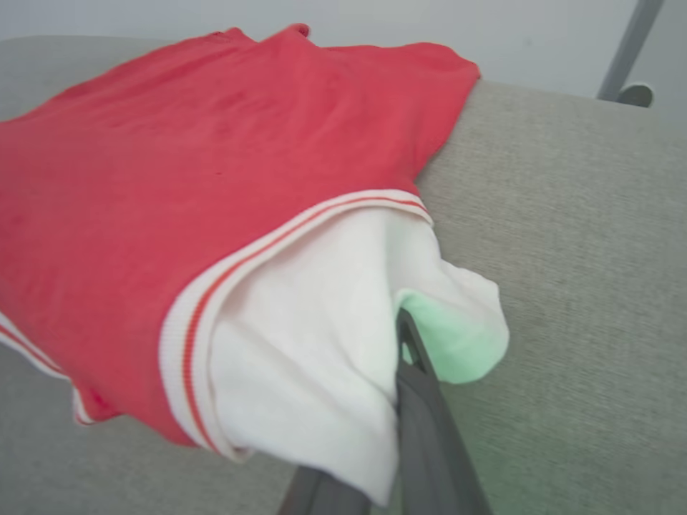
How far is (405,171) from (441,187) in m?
0.027

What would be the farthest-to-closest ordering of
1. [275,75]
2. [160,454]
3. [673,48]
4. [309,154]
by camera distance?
[673,48] → [275,75] → [309,154] → [160,454]

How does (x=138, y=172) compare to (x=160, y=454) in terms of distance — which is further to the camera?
(x=138, y=172)

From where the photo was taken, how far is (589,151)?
0.738ft

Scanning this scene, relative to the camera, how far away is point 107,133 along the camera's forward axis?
0.843 feet

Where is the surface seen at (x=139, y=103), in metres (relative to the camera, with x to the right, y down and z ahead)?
(-0.153, -0.117, 0.282)

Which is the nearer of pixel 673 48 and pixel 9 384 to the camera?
pixel 9 384

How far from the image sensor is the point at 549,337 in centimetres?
16.1

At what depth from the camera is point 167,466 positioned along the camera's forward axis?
0.165m

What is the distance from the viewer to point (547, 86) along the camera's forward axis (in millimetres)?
433

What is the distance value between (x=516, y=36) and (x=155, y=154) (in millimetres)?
421

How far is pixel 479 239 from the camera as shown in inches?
7.67

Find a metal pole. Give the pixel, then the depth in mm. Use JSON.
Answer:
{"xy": [630, 50], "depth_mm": 383}

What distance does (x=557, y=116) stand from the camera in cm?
25.3

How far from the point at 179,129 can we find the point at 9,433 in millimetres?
195

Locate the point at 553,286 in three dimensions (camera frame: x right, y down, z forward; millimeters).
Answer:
(109, 15, 174)

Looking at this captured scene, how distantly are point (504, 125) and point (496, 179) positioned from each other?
0.201 ft

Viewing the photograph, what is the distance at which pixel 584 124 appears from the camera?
24.3cm
